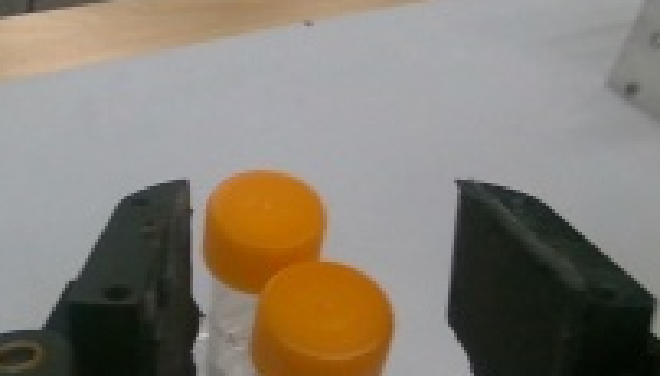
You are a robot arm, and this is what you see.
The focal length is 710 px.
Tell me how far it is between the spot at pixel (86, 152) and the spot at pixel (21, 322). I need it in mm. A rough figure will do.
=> 98
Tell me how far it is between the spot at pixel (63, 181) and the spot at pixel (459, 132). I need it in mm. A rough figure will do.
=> 192
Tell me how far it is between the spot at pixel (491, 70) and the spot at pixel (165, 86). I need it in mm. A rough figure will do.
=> 184
